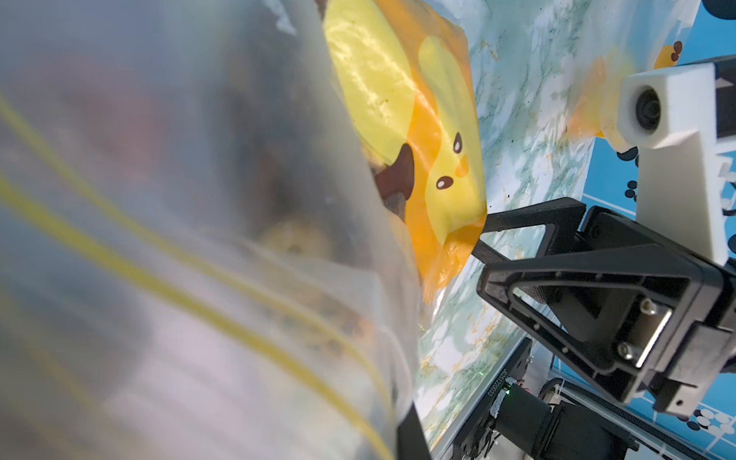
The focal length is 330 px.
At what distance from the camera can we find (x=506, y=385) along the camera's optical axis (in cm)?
44.7

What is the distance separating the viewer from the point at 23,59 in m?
0.069

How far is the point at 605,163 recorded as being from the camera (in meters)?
0.529

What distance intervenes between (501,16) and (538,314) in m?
0.173

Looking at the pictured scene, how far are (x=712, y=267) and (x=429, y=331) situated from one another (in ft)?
0.567

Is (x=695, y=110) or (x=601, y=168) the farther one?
(x=601, y=168)

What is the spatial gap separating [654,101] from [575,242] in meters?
0.084

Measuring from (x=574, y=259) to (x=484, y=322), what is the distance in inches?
8.93

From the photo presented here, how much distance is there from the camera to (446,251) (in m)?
0.153

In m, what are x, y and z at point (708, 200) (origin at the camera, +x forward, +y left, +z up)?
(0.140, -0.154, 0.012)

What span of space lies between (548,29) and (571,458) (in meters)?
0.420

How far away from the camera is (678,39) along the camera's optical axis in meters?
0.277

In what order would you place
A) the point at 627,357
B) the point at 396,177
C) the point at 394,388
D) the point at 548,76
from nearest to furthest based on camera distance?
1. the point at 394,388
2. the point at 396,177
3. the point at 627,357
4. the point at 548,76

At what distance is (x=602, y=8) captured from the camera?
0.974 feet

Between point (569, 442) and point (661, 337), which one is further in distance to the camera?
point (569, 442)

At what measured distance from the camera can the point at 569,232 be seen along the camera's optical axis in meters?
0.199

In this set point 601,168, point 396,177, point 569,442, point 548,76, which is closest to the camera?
point 396,177

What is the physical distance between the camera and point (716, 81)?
129mm

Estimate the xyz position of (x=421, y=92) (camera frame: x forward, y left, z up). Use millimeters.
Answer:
(110, -19, 44)

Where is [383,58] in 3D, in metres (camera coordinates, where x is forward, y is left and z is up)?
(0.101, -0.005, 0.050)

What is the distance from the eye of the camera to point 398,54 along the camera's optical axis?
4.03 inches

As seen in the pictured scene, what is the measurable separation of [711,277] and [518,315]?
0.076 m

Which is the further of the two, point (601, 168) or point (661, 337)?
point (601, 168)
